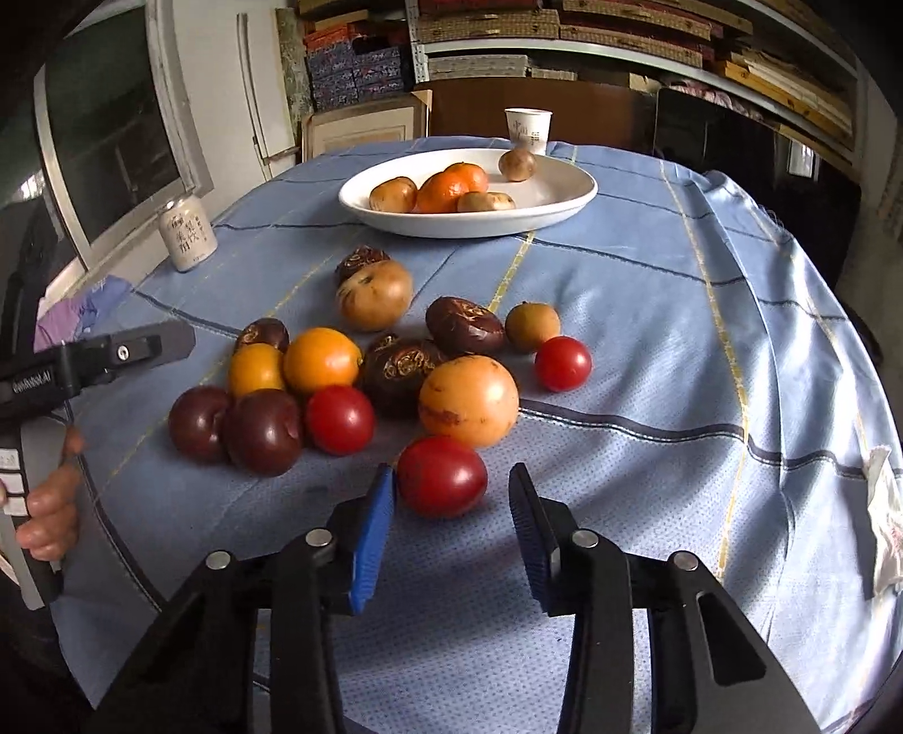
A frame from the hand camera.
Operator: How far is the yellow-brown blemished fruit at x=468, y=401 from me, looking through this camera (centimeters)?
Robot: 13.0 cm
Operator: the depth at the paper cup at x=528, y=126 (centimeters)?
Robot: 40.8 cm
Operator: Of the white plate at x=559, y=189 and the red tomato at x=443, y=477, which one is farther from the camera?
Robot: The white plate
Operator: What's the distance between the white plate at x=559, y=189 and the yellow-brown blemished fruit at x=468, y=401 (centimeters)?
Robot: 30.8 cm
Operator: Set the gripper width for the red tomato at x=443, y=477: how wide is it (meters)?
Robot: 0.032 m
